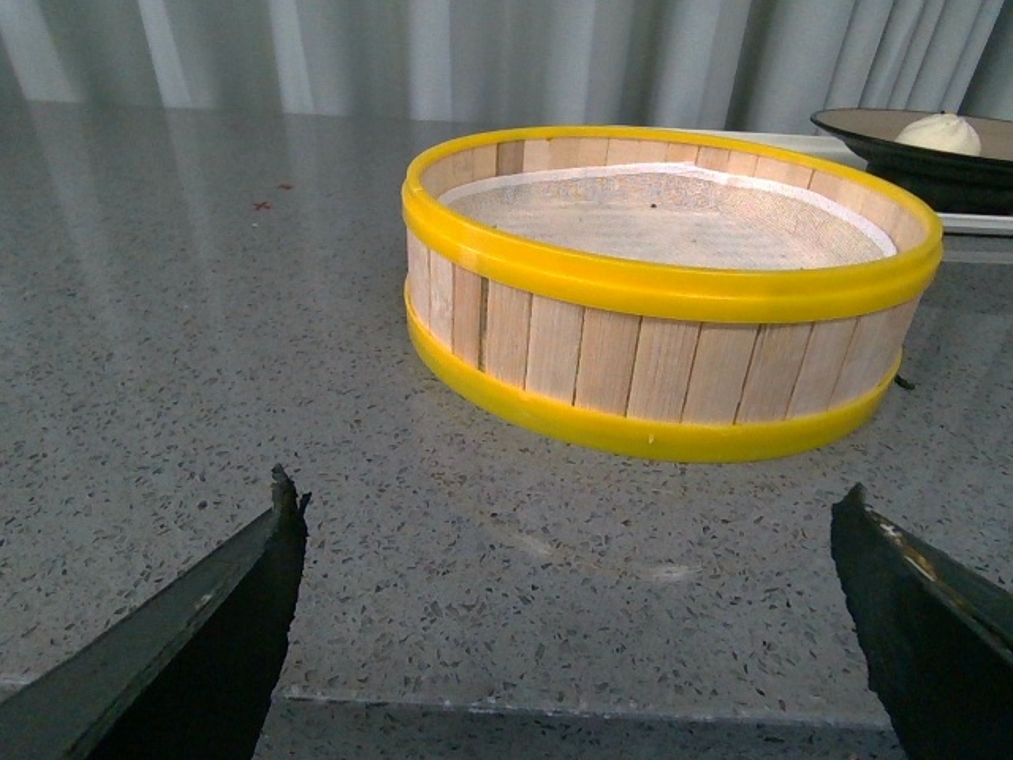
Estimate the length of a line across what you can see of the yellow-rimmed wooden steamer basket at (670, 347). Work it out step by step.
True size ≈ 18.2 cm
Edges: (409, 263), (907, 325)
Size in pixels = √((907 − 409)² + (325 − 263)²) = 502 px
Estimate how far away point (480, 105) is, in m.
0.741
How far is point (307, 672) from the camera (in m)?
0.144
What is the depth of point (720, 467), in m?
0.213
